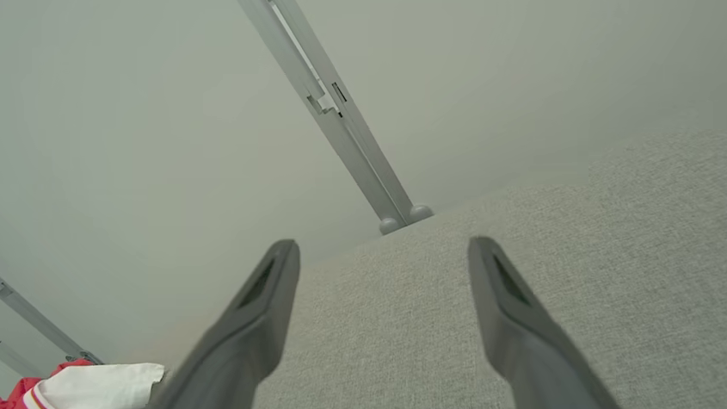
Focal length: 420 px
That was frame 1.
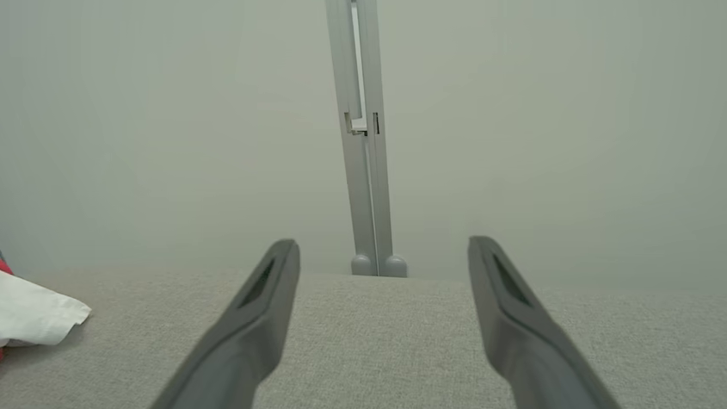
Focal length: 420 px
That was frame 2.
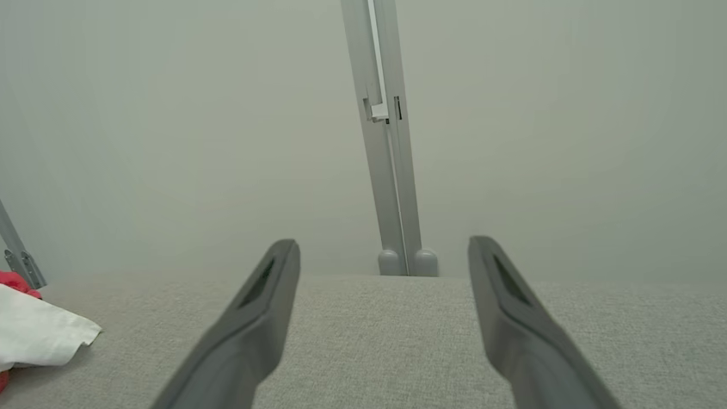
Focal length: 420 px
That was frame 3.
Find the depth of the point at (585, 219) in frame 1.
I'd estimate 321 mm.
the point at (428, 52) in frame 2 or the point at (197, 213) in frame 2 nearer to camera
It's the point at (428, 52) in frame 2.
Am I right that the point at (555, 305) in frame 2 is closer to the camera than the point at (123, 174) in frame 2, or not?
yes
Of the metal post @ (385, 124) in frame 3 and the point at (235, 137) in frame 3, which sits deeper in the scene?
The point at (235, 137) in frame 3 is further.
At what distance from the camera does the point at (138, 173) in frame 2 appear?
It's roughly 879 mm from the lens.
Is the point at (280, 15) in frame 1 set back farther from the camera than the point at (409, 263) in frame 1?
yes
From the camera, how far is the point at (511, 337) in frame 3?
Maybe 82 mm.
